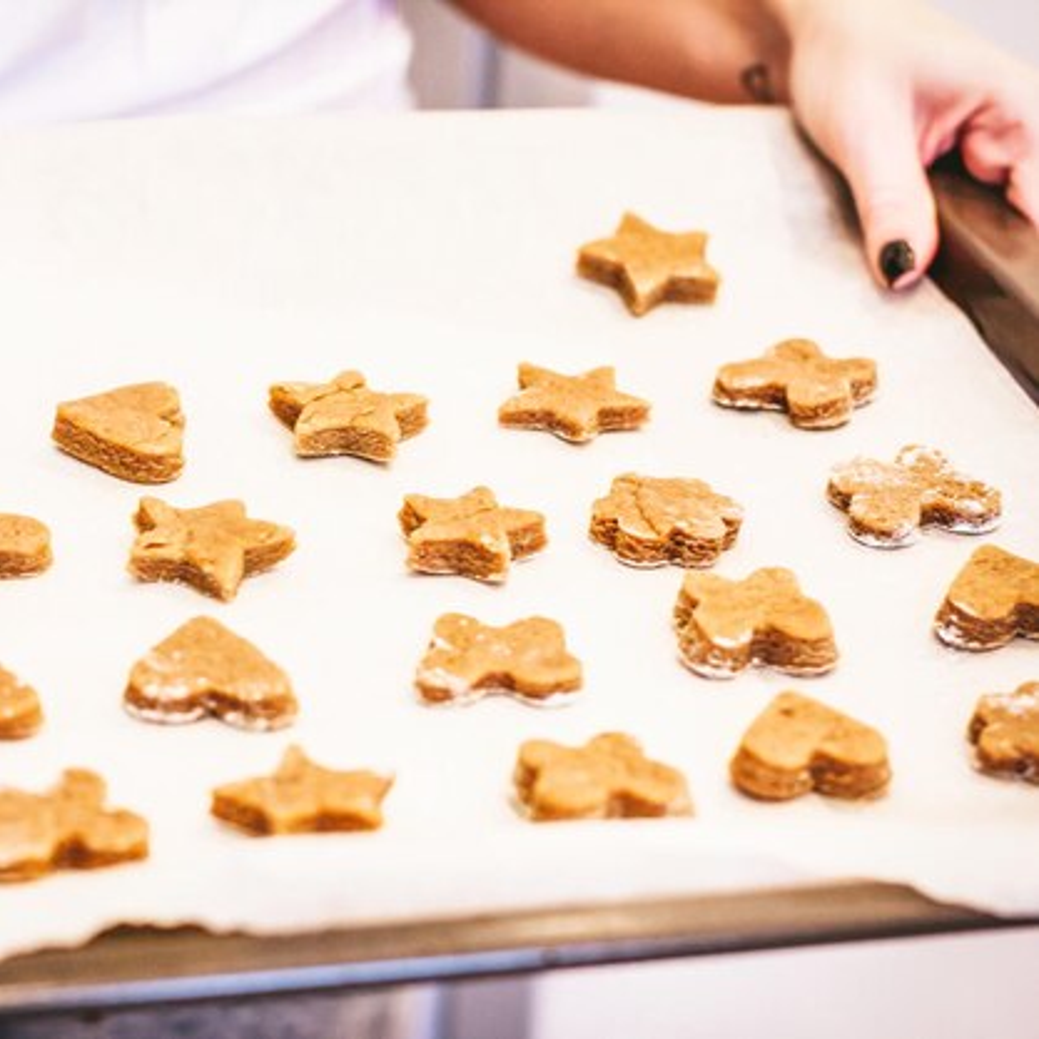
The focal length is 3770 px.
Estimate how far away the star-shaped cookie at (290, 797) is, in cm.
83.8
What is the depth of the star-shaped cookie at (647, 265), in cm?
104.1
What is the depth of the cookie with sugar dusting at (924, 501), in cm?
95.2
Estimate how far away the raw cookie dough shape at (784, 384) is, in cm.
99.7
